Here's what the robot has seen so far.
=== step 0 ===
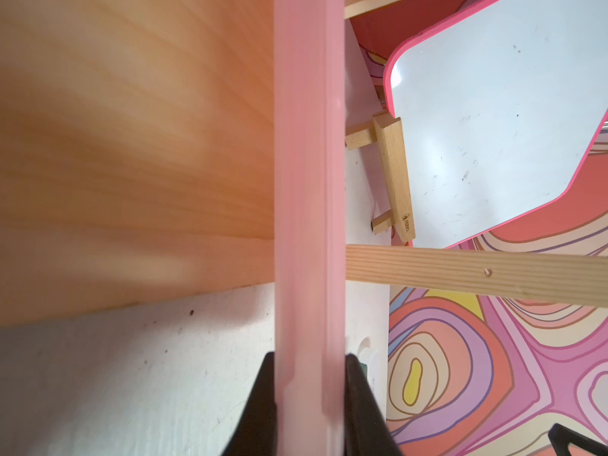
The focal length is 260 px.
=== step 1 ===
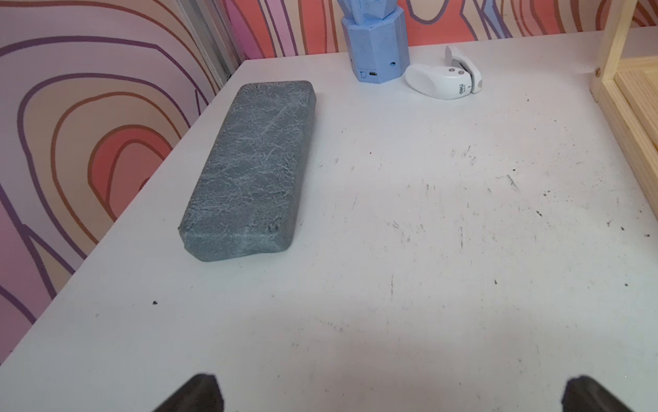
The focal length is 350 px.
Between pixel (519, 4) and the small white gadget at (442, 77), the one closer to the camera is the small white gadget at (442, 77).
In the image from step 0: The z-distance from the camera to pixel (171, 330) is 10.5 cm.
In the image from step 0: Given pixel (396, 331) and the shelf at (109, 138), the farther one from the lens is pixel (396, 331).
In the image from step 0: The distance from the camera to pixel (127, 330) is 9.1 cm.
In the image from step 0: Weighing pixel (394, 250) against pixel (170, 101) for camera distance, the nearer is pixel (170, 101).
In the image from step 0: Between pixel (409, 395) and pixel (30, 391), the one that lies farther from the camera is pixel (409, 395).
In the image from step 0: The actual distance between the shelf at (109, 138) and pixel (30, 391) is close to 6.6 cm.
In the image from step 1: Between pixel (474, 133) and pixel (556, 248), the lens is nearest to pixel (556, 248).
